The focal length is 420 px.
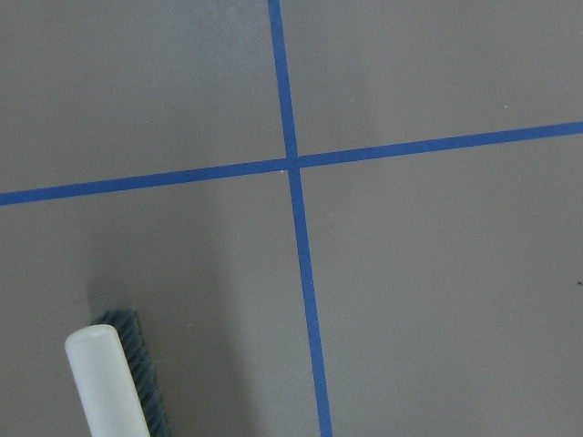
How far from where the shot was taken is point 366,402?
35.5cm

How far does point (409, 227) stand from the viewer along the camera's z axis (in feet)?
1.169

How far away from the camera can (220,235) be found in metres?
0.353

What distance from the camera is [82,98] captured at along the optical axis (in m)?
0.349

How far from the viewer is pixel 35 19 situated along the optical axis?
347 mm

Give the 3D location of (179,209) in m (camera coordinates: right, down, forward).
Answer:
(-0.094, -0.006, 0.352)

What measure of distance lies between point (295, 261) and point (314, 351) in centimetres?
7.8

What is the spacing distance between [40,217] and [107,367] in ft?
0.466

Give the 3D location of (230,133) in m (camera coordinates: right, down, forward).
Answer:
(-0.052, -0.070, 0.352)

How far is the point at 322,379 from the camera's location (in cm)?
35.5

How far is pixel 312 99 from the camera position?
354 mm

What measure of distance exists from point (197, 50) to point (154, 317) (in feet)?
0.740

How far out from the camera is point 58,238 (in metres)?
0.349

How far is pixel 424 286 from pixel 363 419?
4.85 inches

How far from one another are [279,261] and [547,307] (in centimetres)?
23.2

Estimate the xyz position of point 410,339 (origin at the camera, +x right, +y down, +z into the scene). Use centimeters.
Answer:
(10.0, 10.3, 35.6)

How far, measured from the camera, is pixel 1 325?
1.143ft

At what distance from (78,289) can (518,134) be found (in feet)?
1.289
